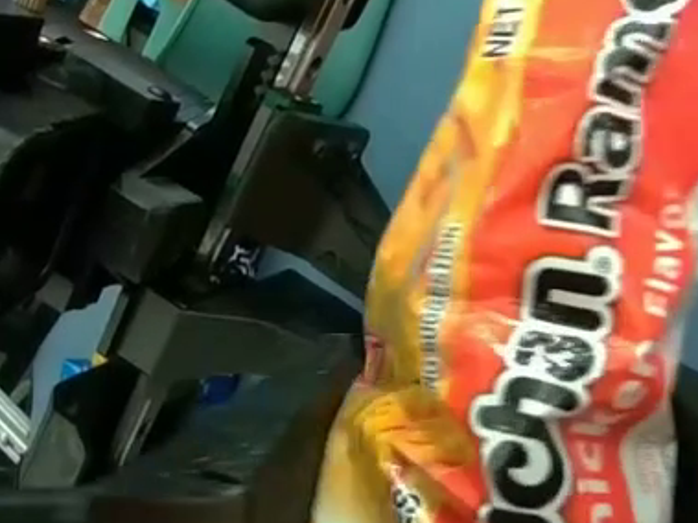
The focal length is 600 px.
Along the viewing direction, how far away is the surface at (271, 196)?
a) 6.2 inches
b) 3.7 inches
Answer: a
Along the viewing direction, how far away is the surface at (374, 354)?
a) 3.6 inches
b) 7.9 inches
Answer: a
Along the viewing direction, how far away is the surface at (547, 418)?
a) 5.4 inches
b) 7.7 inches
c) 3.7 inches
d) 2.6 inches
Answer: d
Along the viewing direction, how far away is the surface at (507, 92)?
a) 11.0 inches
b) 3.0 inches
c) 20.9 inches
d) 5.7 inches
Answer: b
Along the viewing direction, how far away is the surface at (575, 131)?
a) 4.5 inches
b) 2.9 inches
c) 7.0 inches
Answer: b
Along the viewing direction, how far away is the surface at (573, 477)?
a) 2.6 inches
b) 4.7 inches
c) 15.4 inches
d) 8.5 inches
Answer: a
